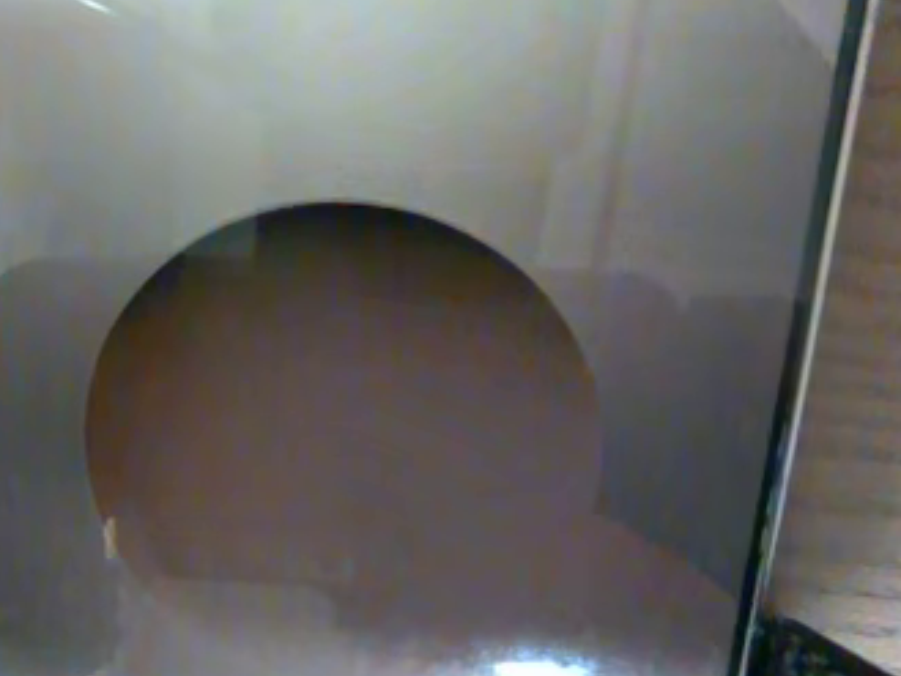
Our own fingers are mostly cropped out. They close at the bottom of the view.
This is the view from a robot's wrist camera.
The phone seen at 357,135 is how far from the camera? Answer in a sentence. It's roughly 70 mm from the lens.
In the wrist camera image, does the gripper need to move up or down to point straight at the phone seen at 357,135? Tell me briefly. Up, in the camera frame.
